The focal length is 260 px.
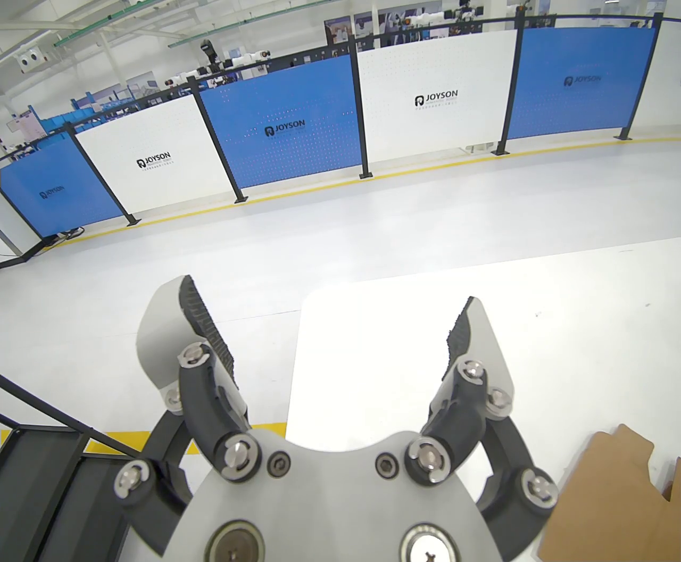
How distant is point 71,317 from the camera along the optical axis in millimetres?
1810

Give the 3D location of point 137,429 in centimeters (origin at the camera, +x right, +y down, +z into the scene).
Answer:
(-91.0, 66.6, 113.5)

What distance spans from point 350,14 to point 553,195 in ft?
12.507

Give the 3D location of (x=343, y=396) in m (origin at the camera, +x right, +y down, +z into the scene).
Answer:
(0.017, 0.147, 0.342)

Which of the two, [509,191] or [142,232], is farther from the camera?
[142,232]

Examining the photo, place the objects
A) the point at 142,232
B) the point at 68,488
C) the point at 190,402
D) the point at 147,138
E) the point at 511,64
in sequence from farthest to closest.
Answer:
the point at 142,232 > the point at 147,138 > the point at 511,64 > the point at 68,488 > the point at 190,402

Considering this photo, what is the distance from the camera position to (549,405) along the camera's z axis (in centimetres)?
28.8

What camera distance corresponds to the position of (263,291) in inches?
64.60

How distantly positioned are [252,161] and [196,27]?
309.2 cm

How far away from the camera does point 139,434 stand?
111.6 centimetres

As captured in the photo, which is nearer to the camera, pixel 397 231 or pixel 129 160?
pixel 397 231

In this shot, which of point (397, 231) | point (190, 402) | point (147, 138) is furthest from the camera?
point (147, 138)

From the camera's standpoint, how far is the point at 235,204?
264.5 cm

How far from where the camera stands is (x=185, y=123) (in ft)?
7.420

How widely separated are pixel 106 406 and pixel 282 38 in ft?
16.199

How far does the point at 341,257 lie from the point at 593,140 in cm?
304.3

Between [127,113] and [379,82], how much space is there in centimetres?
228.3

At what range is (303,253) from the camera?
1.845 meters

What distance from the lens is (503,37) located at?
191.8 cm

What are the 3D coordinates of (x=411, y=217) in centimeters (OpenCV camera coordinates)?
(60.6, -53.0, 191.6)

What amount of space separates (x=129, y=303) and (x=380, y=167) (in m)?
2.516

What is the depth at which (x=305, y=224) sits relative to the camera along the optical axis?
210.6cm

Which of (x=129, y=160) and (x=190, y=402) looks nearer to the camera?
(x=190, y=402)
